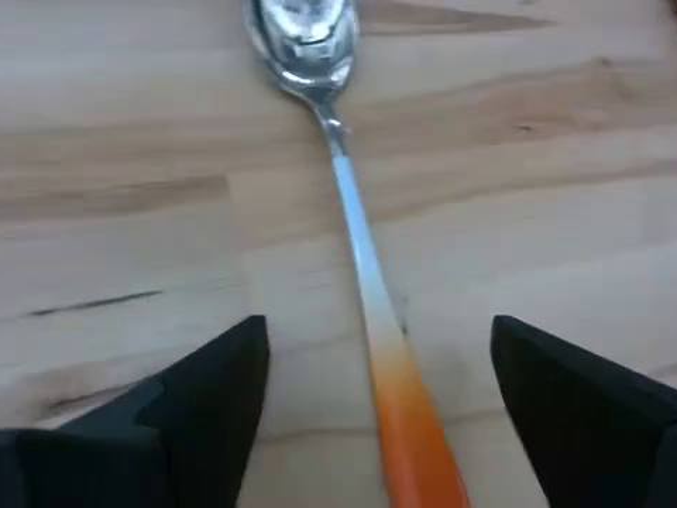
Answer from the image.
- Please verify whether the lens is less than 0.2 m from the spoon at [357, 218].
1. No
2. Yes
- 2
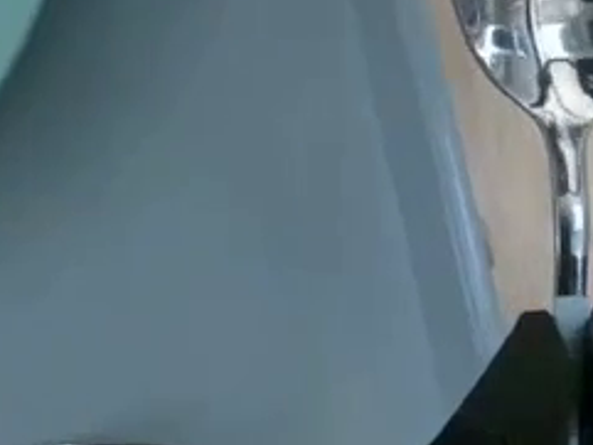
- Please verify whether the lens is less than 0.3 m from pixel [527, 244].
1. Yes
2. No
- 1
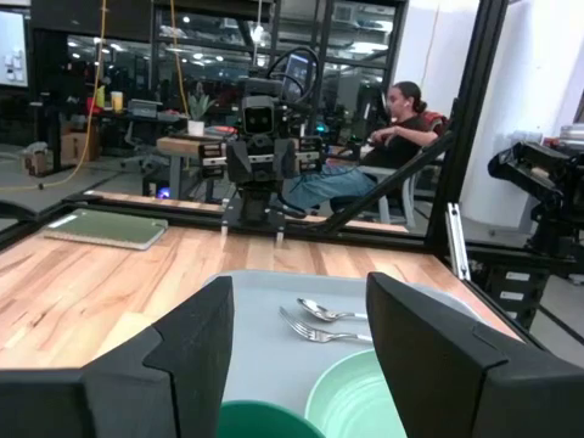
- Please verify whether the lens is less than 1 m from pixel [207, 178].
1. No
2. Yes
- 2
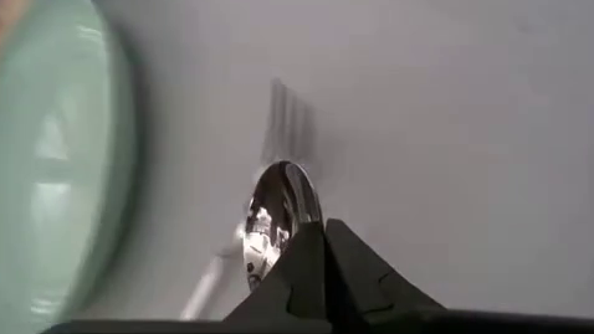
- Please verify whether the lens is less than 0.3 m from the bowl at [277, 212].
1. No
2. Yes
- 2
